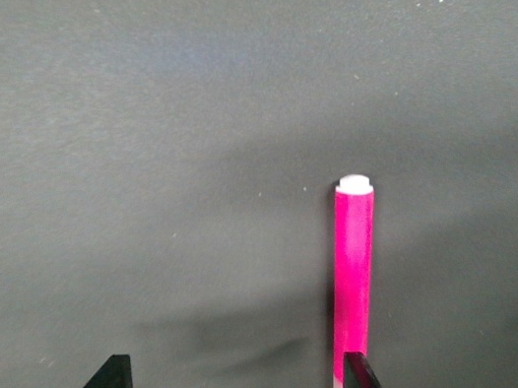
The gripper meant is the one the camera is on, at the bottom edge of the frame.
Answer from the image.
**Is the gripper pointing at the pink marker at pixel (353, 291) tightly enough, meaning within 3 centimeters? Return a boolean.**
false

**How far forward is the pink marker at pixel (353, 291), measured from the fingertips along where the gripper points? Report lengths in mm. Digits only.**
8

